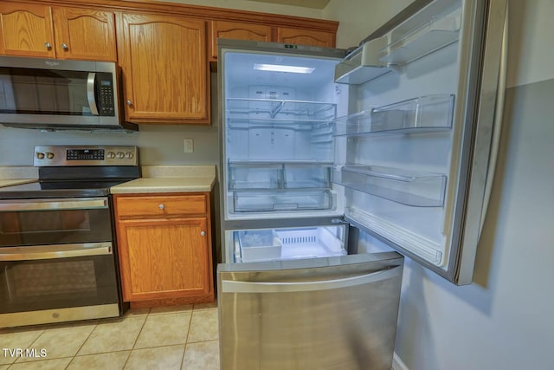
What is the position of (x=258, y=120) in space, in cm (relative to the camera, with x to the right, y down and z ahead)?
(-11, -38, 147)

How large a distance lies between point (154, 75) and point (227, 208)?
1.17 m

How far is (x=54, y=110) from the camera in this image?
163cm

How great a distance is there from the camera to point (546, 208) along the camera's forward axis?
2.16ft

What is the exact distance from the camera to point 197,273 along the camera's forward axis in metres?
1.74

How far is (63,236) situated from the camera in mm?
1513

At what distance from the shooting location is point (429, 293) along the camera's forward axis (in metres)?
1.05

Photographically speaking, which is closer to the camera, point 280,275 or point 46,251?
point 280,275

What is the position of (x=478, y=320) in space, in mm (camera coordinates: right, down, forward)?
(674, 452, 838)

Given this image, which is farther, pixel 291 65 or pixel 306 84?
pixel 306 84

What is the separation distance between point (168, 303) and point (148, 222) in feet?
2.19

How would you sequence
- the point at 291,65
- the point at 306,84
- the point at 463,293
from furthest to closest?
1. the point at 306,84
2. the point at 291,65
3. the point at 463,293

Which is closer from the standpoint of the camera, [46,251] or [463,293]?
[463,293]

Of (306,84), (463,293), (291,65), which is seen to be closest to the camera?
(463,293)

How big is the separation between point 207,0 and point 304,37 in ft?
2.78

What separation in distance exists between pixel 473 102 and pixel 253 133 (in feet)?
3.68

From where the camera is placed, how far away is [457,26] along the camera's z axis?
71 cm

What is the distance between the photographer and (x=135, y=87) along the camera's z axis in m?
1.75

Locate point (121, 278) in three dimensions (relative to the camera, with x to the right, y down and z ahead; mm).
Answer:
(-1024, 616, 1649)

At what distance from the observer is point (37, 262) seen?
1502 millimetres

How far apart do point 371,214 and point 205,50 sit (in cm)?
156

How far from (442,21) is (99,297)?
2203 millimetres

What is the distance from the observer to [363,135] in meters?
1.26
